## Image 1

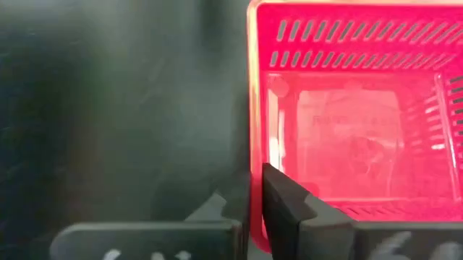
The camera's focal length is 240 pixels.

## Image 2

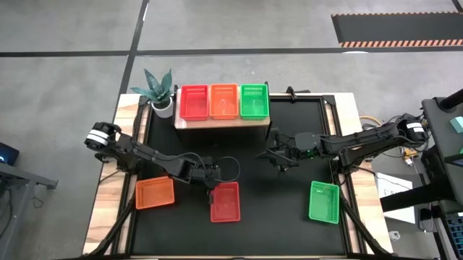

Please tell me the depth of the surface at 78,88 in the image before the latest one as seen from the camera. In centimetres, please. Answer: 16.8 cm.
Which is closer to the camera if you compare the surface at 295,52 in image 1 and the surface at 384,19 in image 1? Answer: The surface at 384,19 in image 1.
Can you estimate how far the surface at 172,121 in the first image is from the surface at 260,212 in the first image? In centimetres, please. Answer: 10.1 cm.
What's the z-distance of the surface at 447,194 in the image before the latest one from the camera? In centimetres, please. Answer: 16.0 cm.
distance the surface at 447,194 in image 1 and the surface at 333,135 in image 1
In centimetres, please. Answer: 8.7 cm.
